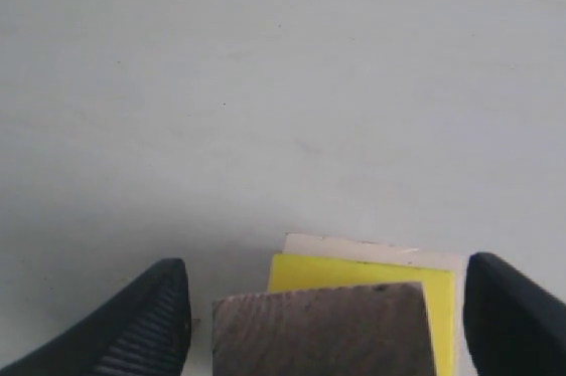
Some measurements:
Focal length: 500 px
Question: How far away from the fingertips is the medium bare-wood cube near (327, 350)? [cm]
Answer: 1.5 cm

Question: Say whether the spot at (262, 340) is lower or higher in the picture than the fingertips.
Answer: lower

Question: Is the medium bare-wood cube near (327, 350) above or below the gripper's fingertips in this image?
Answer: below

